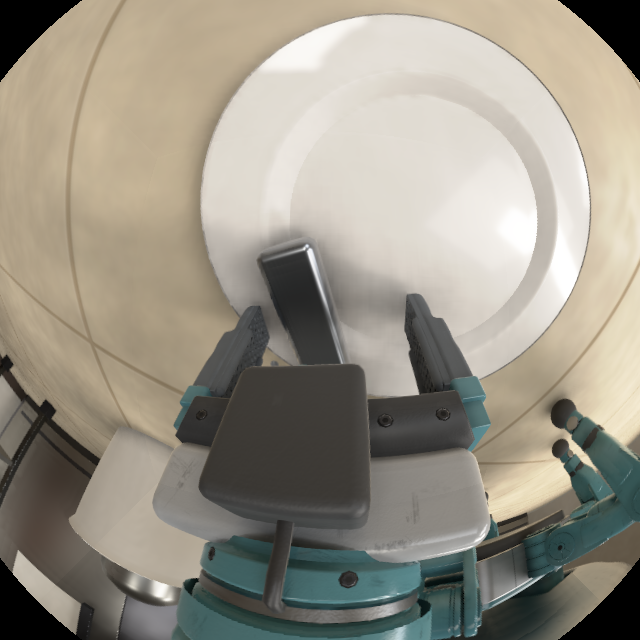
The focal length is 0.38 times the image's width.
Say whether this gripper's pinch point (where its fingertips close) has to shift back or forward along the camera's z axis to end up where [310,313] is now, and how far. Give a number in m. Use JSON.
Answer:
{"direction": "back", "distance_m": 0.019}

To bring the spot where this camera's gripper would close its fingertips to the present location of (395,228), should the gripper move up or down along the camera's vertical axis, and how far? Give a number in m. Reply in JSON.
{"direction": "up", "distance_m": 0.052}

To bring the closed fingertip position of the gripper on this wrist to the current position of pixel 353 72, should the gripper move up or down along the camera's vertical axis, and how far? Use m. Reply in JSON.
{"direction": "up", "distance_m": 0.122}

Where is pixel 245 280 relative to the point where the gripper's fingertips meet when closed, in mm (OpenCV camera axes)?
(-58, -24, -6)

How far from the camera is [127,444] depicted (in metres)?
0.358

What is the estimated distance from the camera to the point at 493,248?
125 millimetres

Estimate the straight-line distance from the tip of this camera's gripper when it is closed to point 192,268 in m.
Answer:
0.113

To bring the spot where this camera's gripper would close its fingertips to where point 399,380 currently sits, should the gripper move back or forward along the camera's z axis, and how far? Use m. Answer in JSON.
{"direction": "forward", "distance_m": 0.032}

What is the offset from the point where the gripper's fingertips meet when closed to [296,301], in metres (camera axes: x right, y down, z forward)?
(-0.022, -0.009, -0.023)

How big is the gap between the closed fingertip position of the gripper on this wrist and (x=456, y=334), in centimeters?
9.9

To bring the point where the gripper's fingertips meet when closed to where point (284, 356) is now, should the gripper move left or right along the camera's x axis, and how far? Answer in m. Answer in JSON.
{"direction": "left", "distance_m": 0.037}

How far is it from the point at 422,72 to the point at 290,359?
0.700ft

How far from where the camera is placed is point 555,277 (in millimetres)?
116

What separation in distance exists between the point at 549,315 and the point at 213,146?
0.268 meters

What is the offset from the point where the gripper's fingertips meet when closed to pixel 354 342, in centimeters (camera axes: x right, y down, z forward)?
(1.7, 1.9, 1.9)

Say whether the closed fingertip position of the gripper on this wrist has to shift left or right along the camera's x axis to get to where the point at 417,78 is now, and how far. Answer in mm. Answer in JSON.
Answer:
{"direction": "right", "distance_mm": 42}

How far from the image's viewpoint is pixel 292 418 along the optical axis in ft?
0.145

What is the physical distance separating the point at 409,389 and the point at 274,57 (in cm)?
25.5

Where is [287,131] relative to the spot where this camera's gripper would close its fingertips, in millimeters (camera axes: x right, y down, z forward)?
(-26, -96, -60)

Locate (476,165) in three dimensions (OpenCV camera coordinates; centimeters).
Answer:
(9.1, -9.0, 9.8)
